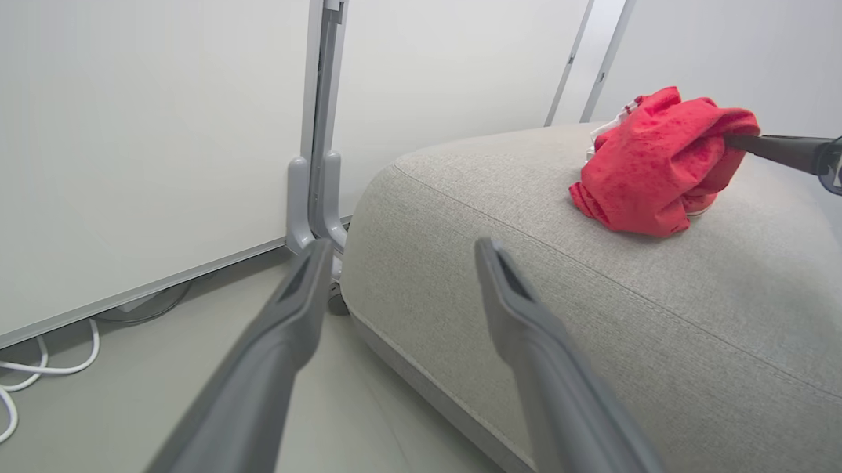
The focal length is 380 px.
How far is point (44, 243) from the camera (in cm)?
44.1
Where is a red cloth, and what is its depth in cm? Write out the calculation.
Position in the image: (657, 171)
Edge pixels: (620, 230), (701, 98)
Size in pixels = √((701 - 620)² + (230 - 98)²) = 155 px
Real size ≈ 13.2 cm
Depth = focal length × real size / size in pixels = 380 × 13.2 / 155 = 32.4 cm
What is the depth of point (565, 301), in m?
0.336
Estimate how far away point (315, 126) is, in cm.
69.7
